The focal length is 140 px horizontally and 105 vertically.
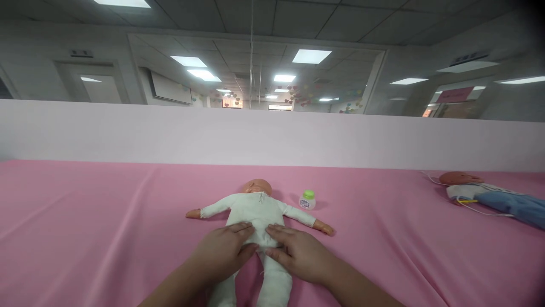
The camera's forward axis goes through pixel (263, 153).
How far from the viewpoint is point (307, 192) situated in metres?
0.499

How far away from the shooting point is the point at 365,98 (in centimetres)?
247.0

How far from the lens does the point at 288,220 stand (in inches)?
18.03

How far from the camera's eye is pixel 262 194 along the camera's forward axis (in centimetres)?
47.3

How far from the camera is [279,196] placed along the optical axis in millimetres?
599

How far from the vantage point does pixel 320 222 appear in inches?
16.88

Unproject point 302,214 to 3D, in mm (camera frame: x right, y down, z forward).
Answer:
(128, 269, 450)

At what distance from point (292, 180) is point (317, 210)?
241 mm

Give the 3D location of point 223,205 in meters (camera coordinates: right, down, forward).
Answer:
(-0.131, 0.225, 0.441)

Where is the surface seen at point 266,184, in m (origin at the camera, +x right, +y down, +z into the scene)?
(0.012, 0.170, 0.553)

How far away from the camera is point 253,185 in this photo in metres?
0.525

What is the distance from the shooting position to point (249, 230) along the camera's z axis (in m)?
0.333

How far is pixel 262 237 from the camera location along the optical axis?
0.335 metres
